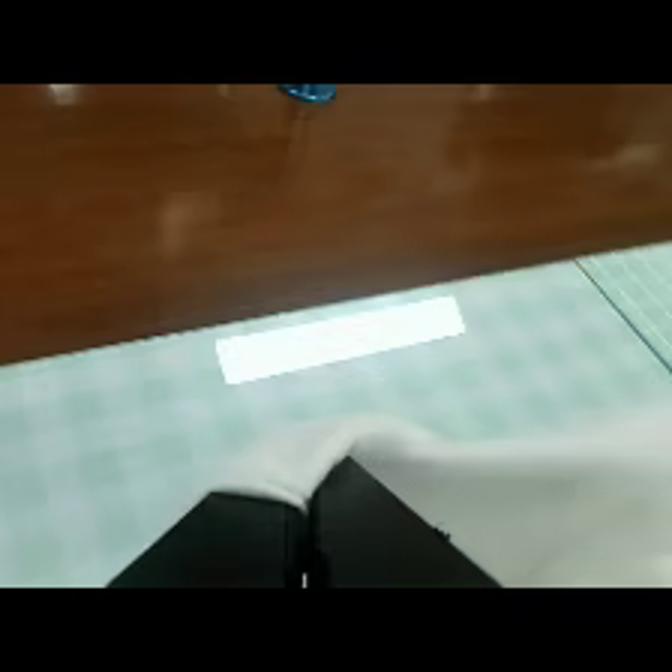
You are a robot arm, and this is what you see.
The spot at (487,322) is farther from the camera than the spot at (169,421) by 22 cm.
Along the camera's viewing axis, the spot at (445,328) is 99 cm out.
When the spot at (583,373) and the spot at (82,382) are compared by distance to the camera, the closer is the spot at (82,382).
From the viewpoint of this photo, the spot at (625,253) is 120 cm away.
